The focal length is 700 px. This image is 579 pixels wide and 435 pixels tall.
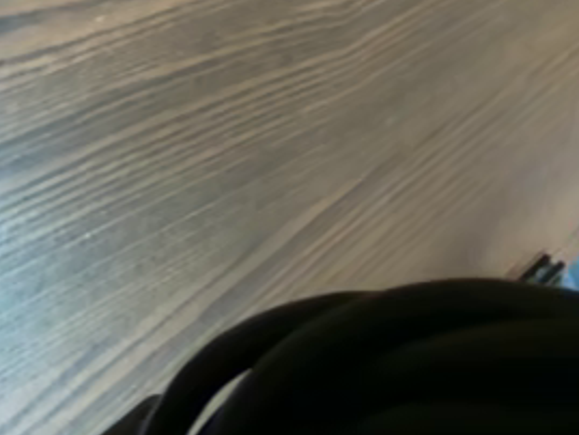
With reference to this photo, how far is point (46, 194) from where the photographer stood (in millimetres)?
224

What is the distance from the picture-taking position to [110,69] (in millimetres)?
219

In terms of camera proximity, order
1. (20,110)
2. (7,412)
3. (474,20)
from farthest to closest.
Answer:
(474,20) → (7,412) → (20,110)

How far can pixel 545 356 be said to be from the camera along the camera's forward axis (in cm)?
7.1

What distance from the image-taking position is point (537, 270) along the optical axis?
0.572 meters

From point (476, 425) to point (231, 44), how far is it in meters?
0.195

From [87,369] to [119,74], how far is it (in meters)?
0.112

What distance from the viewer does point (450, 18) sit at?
1.092 ft

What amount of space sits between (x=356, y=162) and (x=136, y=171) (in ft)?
0.396

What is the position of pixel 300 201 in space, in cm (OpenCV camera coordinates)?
(0.6, -0.8, 31.4)

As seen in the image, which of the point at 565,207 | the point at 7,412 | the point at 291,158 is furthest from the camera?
the point at 565,207

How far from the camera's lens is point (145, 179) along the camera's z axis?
0.248m

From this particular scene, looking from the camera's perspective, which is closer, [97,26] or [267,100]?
[97,26]

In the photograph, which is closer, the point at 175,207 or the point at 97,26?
the point at 97,26

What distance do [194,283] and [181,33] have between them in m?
0.104

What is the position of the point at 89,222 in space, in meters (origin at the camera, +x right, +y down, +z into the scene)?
(-0.065, 0.001, 0.239)

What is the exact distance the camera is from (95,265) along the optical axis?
250 millimetres

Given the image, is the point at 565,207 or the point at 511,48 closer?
the point at 511,48

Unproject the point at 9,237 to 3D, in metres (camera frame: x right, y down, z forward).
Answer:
(-0.084, 0.006, 0.221)

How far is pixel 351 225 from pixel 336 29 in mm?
108

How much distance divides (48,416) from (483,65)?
27.1 cm

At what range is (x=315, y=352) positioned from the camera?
87 millimetres

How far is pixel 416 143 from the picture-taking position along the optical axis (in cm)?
36.0
